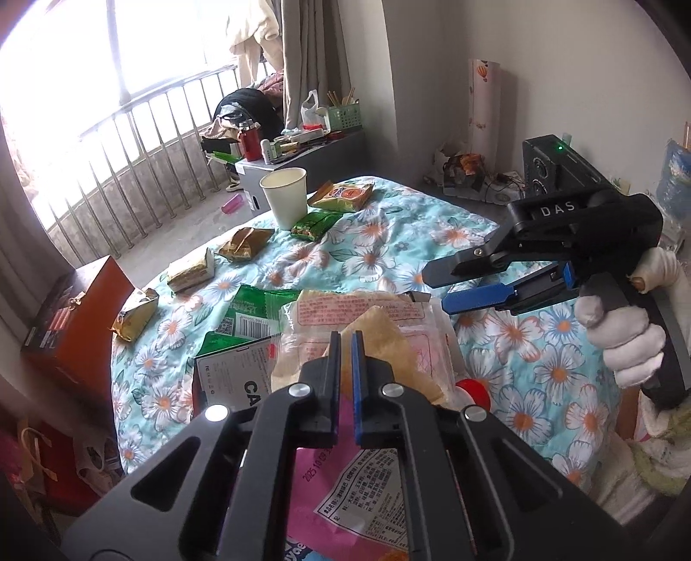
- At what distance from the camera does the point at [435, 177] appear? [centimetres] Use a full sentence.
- The distance between the lens and the point at [435, 177] is 154.8 centimetres.
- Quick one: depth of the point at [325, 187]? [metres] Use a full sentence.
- The depth of the point at [325, 187] is 0.500 metres.
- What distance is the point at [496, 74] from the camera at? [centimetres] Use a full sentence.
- The point at [496, 74] is at a depth of 96.5 centimetres.
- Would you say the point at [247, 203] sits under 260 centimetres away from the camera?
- Yes
